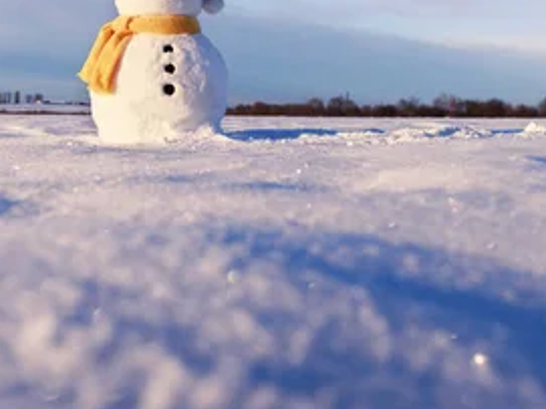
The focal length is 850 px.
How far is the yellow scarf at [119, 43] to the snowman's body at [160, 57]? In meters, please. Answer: They're about 0.20 metres apart.
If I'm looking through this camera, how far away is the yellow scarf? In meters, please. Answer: The yellow scarf sits about 3.76 metres away.
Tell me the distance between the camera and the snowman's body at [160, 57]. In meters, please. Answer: 3.72 metres from the camera.
